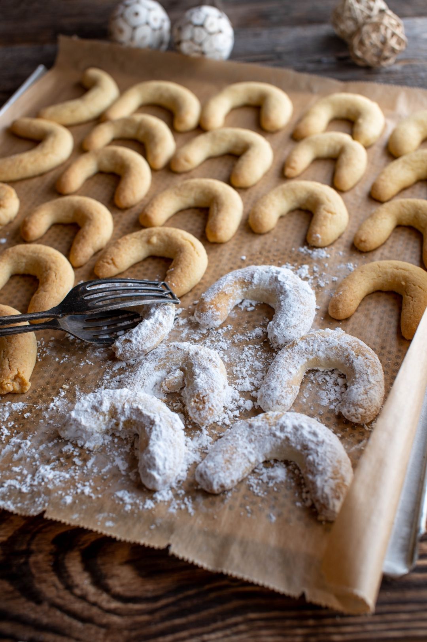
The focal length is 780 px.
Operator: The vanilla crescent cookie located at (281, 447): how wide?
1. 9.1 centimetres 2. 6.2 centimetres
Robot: 2
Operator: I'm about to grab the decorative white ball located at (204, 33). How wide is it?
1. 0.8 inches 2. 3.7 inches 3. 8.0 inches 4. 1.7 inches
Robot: 4
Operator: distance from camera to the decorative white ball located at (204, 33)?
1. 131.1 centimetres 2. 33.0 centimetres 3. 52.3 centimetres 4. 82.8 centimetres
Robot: 3
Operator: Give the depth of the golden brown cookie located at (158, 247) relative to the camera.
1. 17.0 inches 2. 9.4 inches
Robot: 1
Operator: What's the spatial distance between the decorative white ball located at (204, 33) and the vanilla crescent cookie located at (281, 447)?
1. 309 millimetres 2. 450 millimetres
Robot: 1
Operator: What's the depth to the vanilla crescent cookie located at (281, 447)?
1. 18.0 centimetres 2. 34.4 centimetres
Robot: 2
